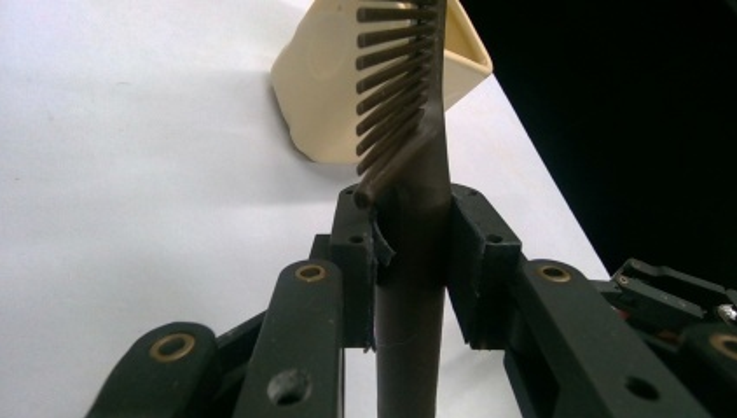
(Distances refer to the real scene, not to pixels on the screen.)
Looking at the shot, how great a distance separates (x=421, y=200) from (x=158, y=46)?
202mm

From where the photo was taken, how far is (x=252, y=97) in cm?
24.4

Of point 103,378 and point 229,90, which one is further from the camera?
point 229,90

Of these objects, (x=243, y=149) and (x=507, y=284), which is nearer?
(x=507, y=284)

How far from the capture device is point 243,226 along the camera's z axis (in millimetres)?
197

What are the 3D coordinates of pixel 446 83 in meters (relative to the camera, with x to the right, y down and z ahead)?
(0.042, -0.067, 0.203)

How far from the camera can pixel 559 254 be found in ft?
1.45

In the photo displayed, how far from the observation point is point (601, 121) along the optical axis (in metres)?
1.07

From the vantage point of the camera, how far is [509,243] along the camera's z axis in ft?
0.25

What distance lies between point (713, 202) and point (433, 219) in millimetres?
1146

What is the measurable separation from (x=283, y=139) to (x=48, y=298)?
147 millimetres

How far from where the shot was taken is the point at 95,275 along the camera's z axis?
0.14m

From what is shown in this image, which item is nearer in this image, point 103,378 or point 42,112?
point 103,378

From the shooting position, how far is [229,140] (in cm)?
21.7

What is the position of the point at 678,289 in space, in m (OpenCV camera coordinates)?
(0.191, 0.049, 0.231)

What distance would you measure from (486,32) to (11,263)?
55.11 inches

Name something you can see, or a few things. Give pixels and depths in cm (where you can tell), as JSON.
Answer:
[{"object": "cream cup", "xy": [322, 79], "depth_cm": 21.2}, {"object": "comb", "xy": [418, 132]}]

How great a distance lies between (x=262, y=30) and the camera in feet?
0.92
